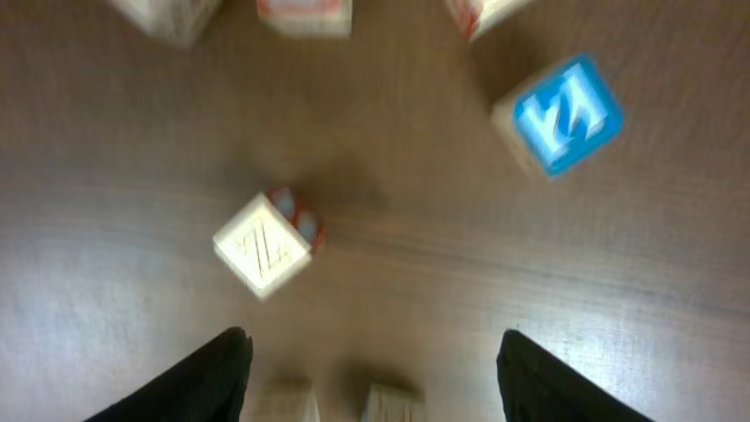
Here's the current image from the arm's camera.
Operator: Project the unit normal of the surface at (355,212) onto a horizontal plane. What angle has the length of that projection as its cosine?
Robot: 90°
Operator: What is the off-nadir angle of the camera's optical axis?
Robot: 14°
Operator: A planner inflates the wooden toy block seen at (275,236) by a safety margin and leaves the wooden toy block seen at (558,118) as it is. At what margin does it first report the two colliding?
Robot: 88 millimeters
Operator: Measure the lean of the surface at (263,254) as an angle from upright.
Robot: 88°
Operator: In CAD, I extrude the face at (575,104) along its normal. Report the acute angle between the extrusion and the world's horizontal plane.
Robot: 89°
